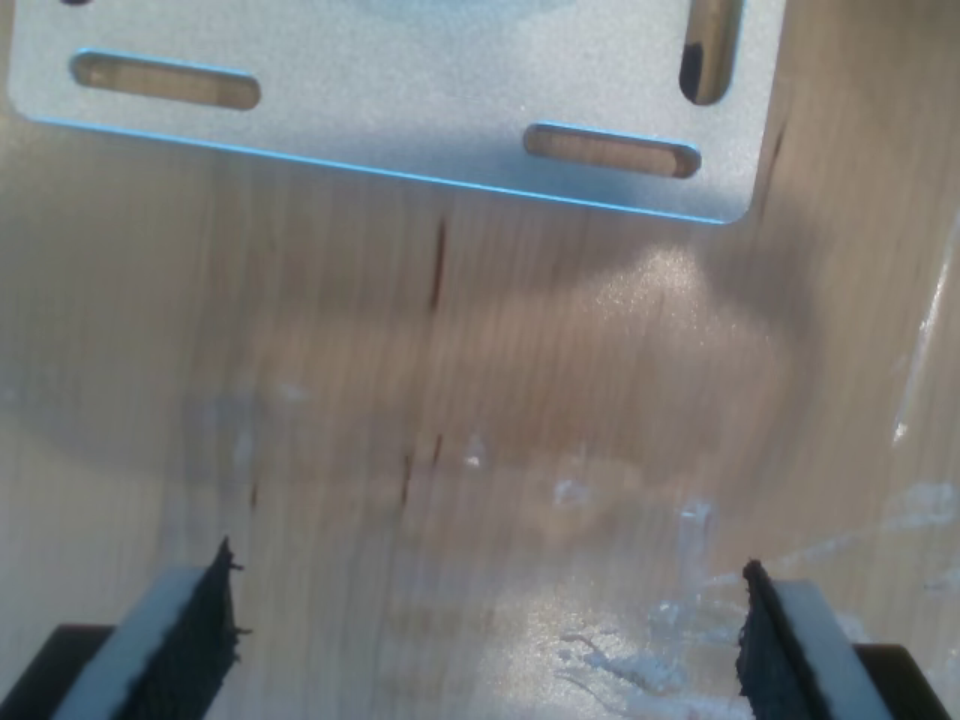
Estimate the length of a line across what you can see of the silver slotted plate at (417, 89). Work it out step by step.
Actual span ≈ 12.7 cm
Edges: (21, 111), (765, 111)
Apparent span = 765 - 21 = 744 px
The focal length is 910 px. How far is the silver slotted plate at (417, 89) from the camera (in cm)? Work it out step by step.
Depth = focal length * actual span / apparent span = 910 * 12.7 / 744 = 15.5 cm
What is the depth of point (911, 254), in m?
0.170
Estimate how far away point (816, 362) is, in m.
0.172
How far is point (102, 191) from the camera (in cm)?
16.1
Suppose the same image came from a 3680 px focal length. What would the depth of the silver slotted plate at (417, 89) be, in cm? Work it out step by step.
Depth = focal length * actual span / apparent span = 3680 * 12.7 / 744 = 62.8 cm
